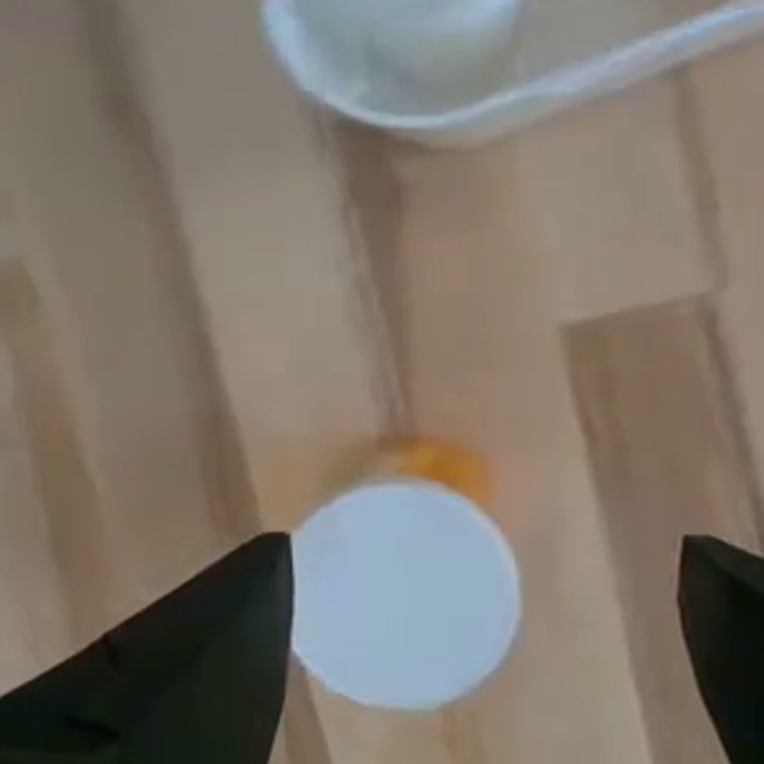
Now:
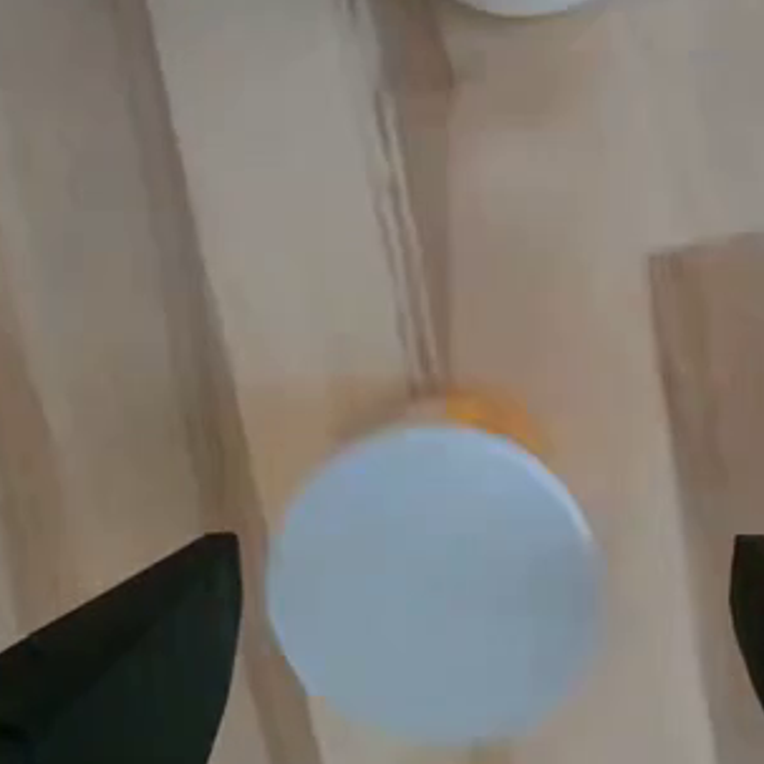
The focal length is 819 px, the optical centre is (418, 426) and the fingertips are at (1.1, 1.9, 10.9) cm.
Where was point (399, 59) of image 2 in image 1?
[358, 181]
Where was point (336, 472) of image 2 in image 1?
[327, 509]
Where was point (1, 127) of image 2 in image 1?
[45, 246]
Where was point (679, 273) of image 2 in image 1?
[587, 339]
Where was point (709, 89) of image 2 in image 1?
[600, 197]
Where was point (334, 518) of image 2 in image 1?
[328, 544]
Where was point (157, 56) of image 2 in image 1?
[166, 180]
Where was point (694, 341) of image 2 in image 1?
[603, 392]
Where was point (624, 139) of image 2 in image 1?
[536, 238]
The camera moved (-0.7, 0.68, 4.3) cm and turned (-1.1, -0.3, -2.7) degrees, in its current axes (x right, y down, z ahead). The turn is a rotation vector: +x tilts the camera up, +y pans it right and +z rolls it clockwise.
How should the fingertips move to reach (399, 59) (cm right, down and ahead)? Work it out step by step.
In image 1: (358, 181)
Lens distortion: small
With the camera's turn undone = (358, 181) rotated by (1.1, 0.3, 2.7) degrees = (374, 161)
Disparity in y = 161 - 59 = 102 px
Pixels from centre = 161 - 426 = -265 px
Depth = (focal length * move down - pixels from centre * move ahead) / disparity = (819 * 0.68 - (-265) * 4.3) / 102 = (556.92 - (-1139.5)) / 102 = 1696.42 / 102 = 16.6 cm
Right of the camera = (x - centre x) * depth / focal length = (399 - 418) * 16.6 / 819 = -0.4 cm
Down from the camera = (y - centre y) * depth / focal length = (59 - 426) * 16.6 / 819 = -7.4 cm
From the fingertips = (right, down, depth) - fingertips = (-0.4, -7.4, 16.6) - (1.1, 1.9, 10.9) = (-1.5, -9.3, 5.7) cm
Would closing now pinch that exact spot? no
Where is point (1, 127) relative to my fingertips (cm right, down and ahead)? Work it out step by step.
In image 1: (45, 246)
Lens distortion: small
With the camera's turn undone = (45, 246) rotated by (1.1, 0.3, 2.7) degrees = (58, 213)
Disparity in y = 213 - 127 = 86 px
Pixels from centre = 213 - 426 = -213 px
Depth = (focal length * move down - pixels from centre * move ahead) / disparity = (819 * 0.68 - (-213) * 4.3) / 86 = (556.92 - (-915.9)) / 86 = 1472.82 / 86 = 17.1 cm
Right of the camera = (x - centre x) * depth / focal length = (1 - 418) * 17.1 / 819 = -8.7 cm
Down from the camera = (y - centre y) * depth / focal length = (127 - 426) * 17.1 / 819 = -6.2 cm
From the fingertips = (right, down, depth) - fingertips = (-8.7, -6.2, 17.1) - (1.1, 1.9, 10.9) = (-9.8, -8.1, 6.2) cm
Would closing now pinch that exact spot? no
